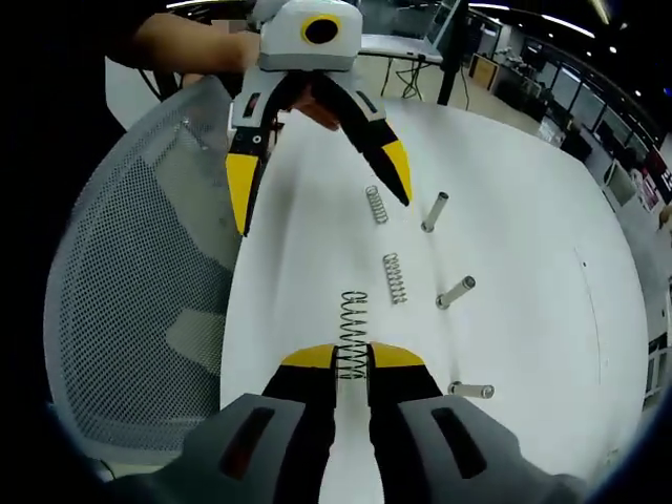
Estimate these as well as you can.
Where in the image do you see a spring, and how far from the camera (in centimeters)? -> (354, 316), 20 cm
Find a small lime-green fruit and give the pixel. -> I don't see a small lime-green fruit.
